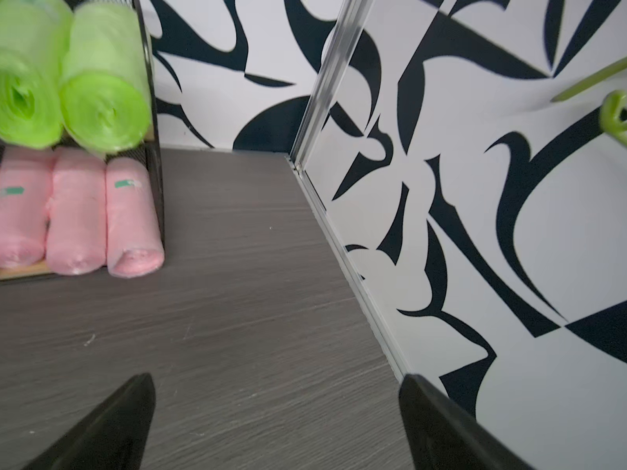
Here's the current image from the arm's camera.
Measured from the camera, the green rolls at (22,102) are 13.4 centimeters away.
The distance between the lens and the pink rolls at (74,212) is 24.3 centimeters.
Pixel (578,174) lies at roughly 27.1 centimeters from the camera.
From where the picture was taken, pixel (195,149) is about 49.6 centimeters away.
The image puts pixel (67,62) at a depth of 13.6 centimeters.
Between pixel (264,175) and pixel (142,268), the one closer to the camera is pixel (142,268).
